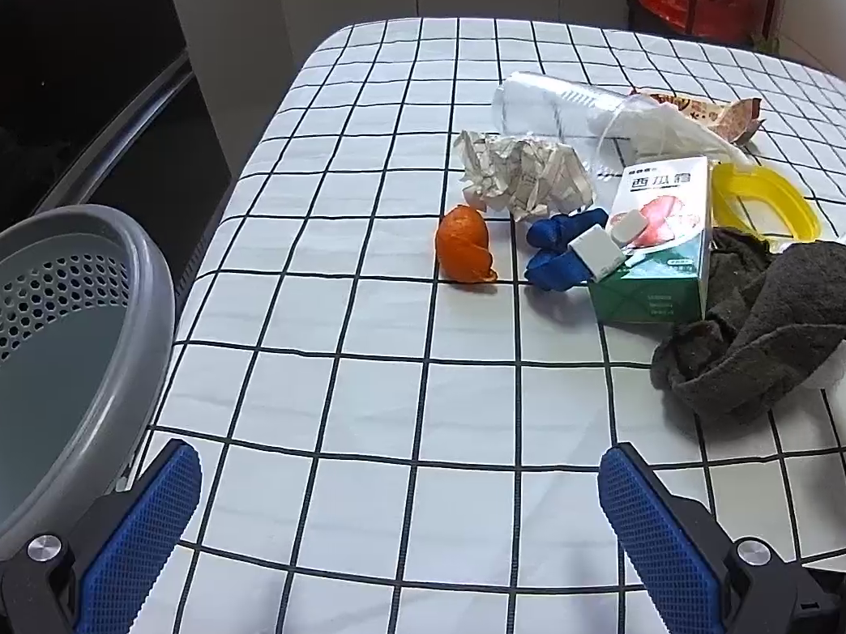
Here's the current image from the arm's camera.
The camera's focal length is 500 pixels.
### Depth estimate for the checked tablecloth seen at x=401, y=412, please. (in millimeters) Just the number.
200

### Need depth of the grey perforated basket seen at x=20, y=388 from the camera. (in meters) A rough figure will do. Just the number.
0.34

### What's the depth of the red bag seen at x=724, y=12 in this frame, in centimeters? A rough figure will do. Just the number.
66

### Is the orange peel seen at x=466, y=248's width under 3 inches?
yes

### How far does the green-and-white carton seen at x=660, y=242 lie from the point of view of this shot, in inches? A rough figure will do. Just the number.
8

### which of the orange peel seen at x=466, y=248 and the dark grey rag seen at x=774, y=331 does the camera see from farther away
orange peel

